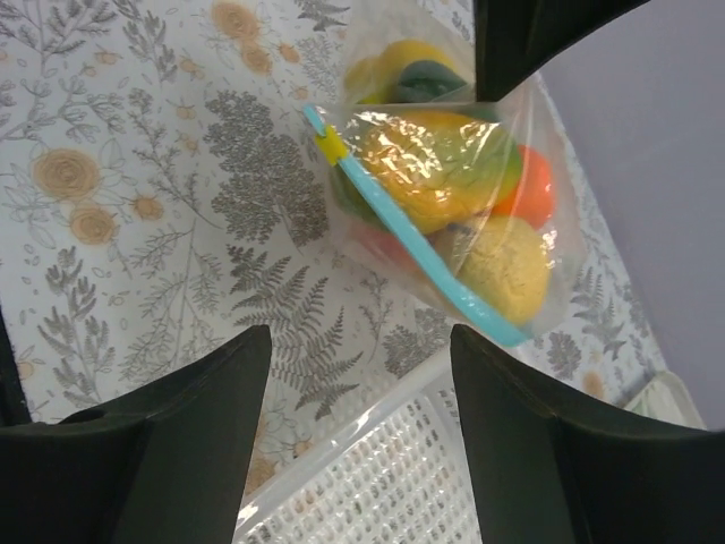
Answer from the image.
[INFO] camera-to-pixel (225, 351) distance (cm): 11.4
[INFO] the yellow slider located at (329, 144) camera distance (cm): 19.3
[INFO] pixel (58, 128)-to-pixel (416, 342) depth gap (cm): 10.5
